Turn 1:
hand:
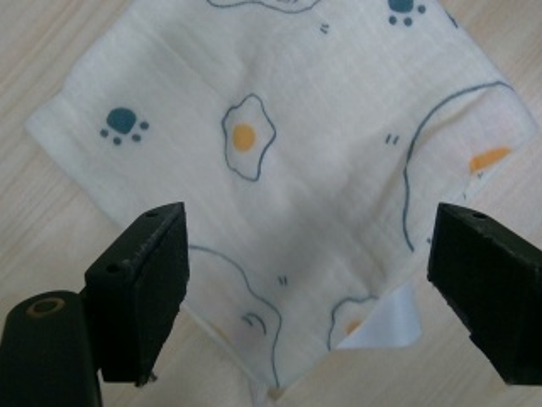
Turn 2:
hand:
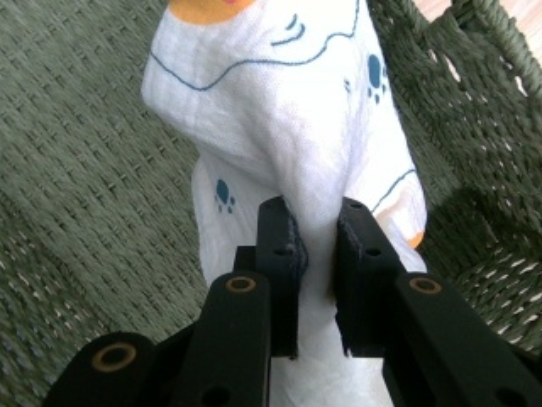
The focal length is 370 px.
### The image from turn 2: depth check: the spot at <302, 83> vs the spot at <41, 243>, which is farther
The spot at <41, 243>

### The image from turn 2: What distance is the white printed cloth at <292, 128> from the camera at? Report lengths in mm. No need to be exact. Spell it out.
Ninety millimetres

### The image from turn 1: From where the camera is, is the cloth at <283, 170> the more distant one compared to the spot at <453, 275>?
Yes

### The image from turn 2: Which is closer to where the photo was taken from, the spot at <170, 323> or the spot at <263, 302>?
The spot at <263, 302>

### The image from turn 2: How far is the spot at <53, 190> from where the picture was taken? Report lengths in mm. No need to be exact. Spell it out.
Two hundred forty-two millimetres

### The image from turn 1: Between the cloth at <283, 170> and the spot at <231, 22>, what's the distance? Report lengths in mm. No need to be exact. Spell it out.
Sixty-four millimetres

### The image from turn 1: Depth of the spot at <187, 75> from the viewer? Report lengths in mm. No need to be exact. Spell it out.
One hundred fifty-two millimetres

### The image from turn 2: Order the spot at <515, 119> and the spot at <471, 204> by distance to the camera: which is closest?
The spot at <515, 119>

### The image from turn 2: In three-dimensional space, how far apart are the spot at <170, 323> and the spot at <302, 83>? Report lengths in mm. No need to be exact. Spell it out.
Two hundred twelve millimetres

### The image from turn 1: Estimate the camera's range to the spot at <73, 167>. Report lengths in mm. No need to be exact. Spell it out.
One hundred fifty-five millimetres

